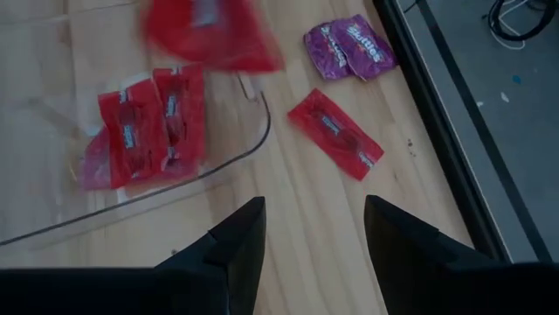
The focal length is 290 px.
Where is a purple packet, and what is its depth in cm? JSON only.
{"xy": [369, 55], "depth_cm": 35.9}
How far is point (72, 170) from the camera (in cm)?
27.2
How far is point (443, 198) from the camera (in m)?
0.331
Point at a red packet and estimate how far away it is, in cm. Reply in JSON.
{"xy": [317, 115], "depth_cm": 32.9}
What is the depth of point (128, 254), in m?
0.260
